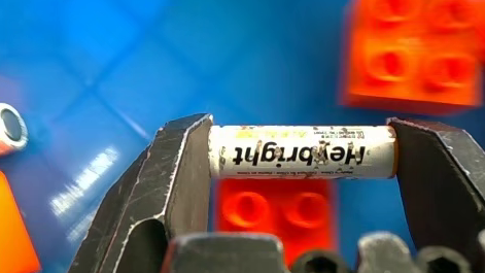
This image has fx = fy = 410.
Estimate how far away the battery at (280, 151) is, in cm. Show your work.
Physical size ≈ 4.8 cm
Edge pixels: (209, 151), (396, 151)
Size in the image = 396 - 209 = 187 px
Depth = focal length · physical size / size in the image = 410 · 4.8 / 187 = 10.5 cm
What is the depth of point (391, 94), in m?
0.104
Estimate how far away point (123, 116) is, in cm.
12.1
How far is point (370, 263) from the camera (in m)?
0.054
